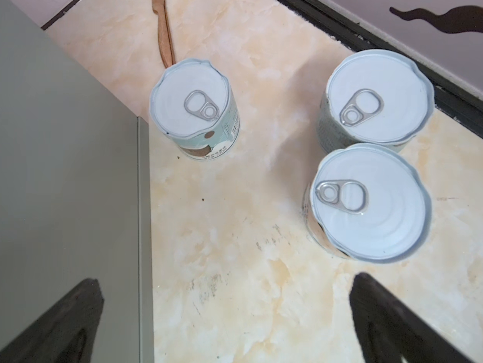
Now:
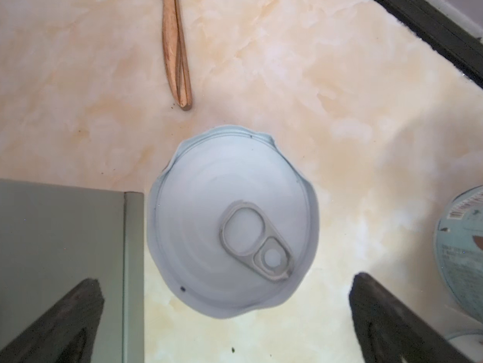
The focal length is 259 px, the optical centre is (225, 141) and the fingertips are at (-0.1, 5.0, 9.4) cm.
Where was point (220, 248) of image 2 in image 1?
[184, 110]
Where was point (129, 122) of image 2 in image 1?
[139, 85]
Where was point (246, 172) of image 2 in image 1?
[198, 78]
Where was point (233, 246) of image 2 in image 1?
[190, 109]
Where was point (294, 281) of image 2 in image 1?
[221, 121]
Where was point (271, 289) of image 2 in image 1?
[209, 125]
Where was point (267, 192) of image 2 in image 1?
[207, 85]
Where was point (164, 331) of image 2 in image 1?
[162, 197]
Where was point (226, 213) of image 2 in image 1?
[188, 96]
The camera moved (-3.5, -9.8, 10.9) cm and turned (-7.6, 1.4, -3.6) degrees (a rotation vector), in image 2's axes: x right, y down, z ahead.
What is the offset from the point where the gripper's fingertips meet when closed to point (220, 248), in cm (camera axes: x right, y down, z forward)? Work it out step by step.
In image 1: (184, 110)
Lens distortion: small
Corrected for the turn = (184, 110) rotated by (7.6, -1.4, 3.6) degrees = (180, 71)
Disparity in y = 71 - 248 = -177 px
Pixels from centre = 71 - 141 = -70 px
Depth = (focal length * move down - pixels from centre * move ahead) / disparity = (259 * (-9.8) - (-70) * 10.9) / (-177) = (-2538.2 - (-763)) / (-177) = -1775.2 / (-177) = 10.0 cm
Right of the camera ≈ -0.2 cm
Down from the camera ≈ 3.9 cm
From the fingertips = (right, down, depth) - fingertips = (-0.2, 3.9, 10.0) - (-0.1, 5.0, 9.4) = (-0.1, -1.1, 0.6) cm
Between the fingers? maybe
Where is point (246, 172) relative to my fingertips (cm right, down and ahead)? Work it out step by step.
In image 1: (198, 78)
Lens distortion: small, but non-square pixels can throw off triangulation
Depth by eye ≈ 11.5 cm
Right of the camera = (x - centre x) * depth / focal length = (246 - 225) * 11.5 / 259 = 0.9 cm
Down from the camera = (y - centre y) * depth / focal length = (172 - 141) * 11.5 / 259 = 1.4 cm
From the fingertips = (right, down, depth) - fingertips = (0.9, 1.4, 11.5) - (-0.1, 5.0, 9.4) = (1.0, -3.6, 2.1) cm
Between the fingers? no
